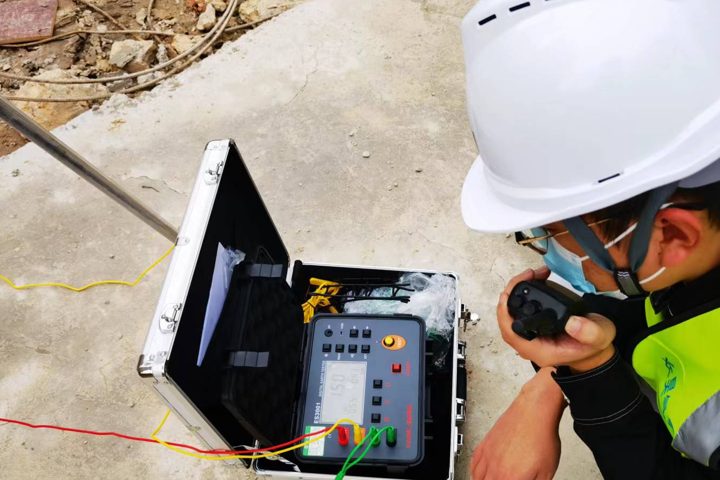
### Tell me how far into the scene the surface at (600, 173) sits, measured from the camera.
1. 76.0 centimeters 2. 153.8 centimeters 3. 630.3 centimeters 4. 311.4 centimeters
1

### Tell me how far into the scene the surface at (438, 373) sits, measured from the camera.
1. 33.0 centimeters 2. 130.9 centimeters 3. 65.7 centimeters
2

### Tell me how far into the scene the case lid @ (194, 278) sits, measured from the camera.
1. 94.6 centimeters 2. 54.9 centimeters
1

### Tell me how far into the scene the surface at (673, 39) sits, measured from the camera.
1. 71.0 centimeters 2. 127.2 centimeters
1

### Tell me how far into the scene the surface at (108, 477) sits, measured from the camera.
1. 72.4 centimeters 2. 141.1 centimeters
2

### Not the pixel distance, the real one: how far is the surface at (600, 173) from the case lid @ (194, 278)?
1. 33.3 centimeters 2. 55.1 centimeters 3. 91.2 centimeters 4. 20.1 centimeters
2

